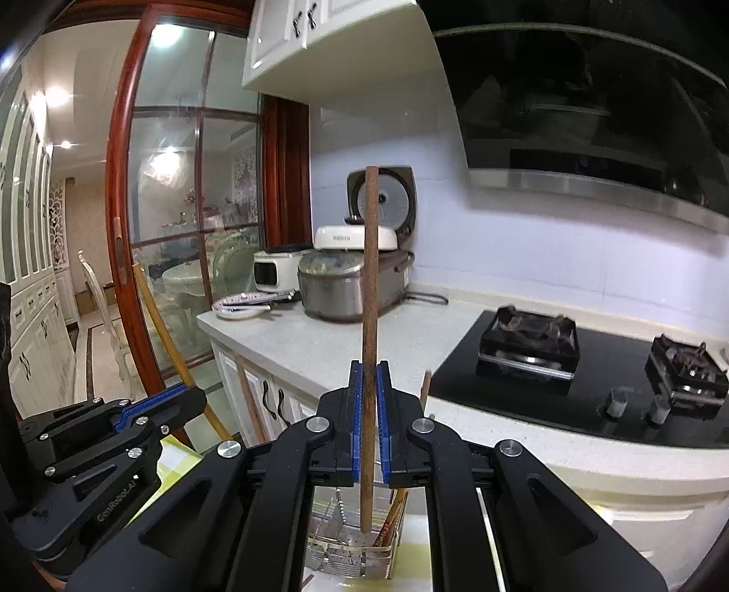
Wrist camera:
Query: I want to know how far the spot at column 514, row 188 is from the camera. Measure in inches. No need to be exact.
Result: 26 inches
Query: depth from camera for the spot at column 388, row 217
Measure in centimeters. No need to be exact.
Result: 91 centimeters
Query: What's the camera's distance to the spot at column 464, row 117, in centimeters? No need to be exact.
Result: 57 centimeters
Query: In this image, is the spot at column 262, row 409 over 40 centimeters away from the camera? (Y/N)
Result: Y
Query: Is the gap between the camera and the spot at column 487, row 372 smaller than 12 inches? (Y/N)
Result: N
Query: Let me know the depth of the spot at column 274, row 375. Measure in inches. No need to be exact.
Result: 25 inches
